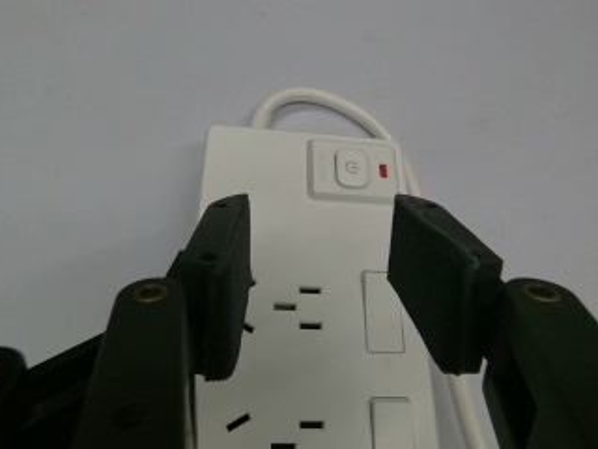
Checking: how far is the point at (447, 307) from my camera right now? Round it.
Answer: 0.08m.
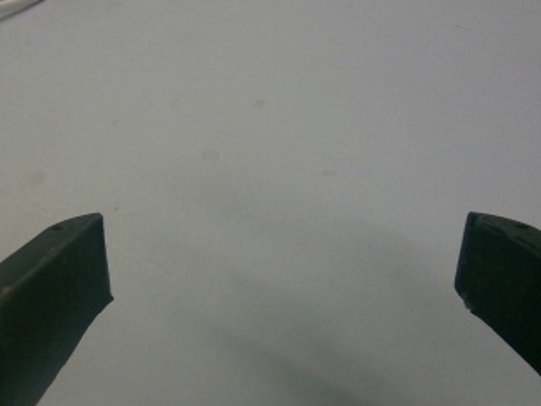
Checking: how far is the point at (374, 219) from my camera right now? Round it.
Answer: 0.16m.
